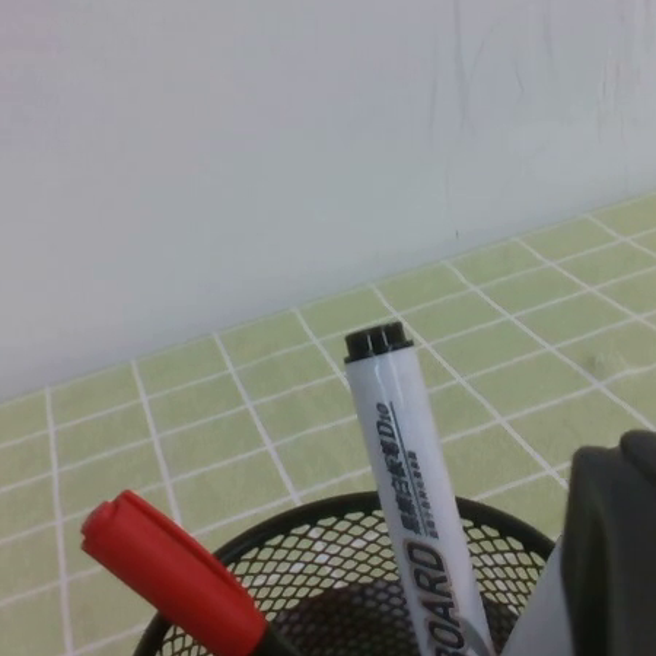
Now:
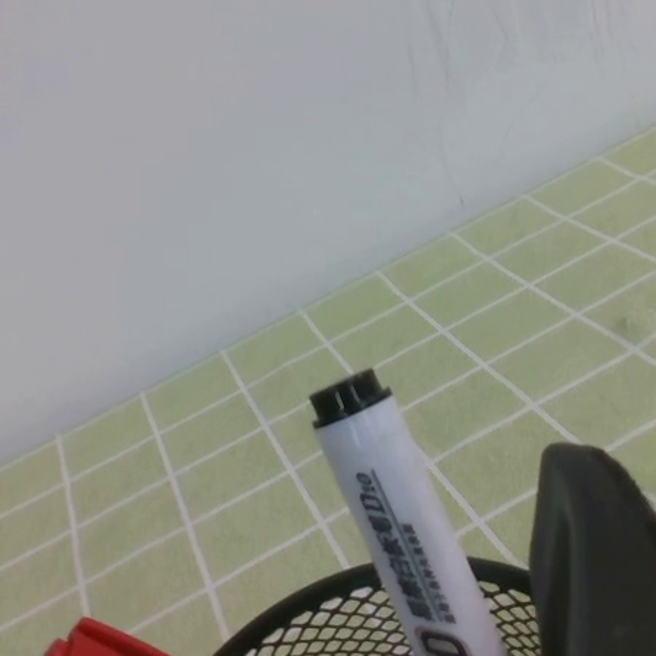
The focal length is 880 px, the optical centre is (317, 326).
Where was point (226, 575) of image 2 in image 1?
[200, 529]
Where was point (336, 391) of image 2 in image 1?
[367, 334]
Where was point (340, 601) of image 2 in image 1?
[335, 520]
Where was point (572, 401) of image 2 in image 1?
[536, 421]
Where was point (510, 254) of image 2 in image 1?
[497, 287]
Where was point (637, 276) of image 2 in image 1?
[609, 323]
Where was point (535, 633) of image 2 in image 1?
[499, 564]
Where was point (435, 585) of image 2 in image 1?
[426, 505]
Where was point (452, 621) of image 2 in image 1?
[435, 537]
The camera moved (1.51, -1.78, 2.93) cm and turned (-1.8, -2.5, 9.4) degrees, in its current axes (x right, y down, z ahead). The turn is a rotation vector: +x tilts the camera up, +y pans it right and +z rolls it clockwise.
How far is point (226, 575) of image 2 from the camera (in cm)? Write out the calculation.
Same point in image 1: (200, 529)
Lens distortion: small
Without the rotation = (200, 529) rotated by (1.8, 2.5, -9.4) degrees = (271, 512)
Parallax in y = 512 − 575 = -63 px
Pixels from centre = 512 − 326 = 186 px
Depth = (focal length × move down − pixels from centre × move ahead) / parallax = (880 × (-1.78) − 186 × 2.93) / (-63) = (-1566.4 − 544.98) / (-63) = -2111.38 / (-63) = 33.5 cm
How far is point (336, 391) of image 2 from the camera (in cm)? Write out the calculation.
Same point in image 1: (367, 334)
Lens distortion: small
Without the rotation = (367, 334) rotated by (1.8, 2.5, -9.4) degrees = (404, 295)
Parallax in y = 295 − 391 = -96 px
Pixels from centre = 295 − 326 = -31 px
Depth = (focal length × move down − pixels from centre × move ahead) / parallax = (880 × (-1.78) − (-31) × 2.93) / (-96) = (-1566.4 − (-90.83)) / (-96) = -1475.57 / (-96) = 15.4 cm
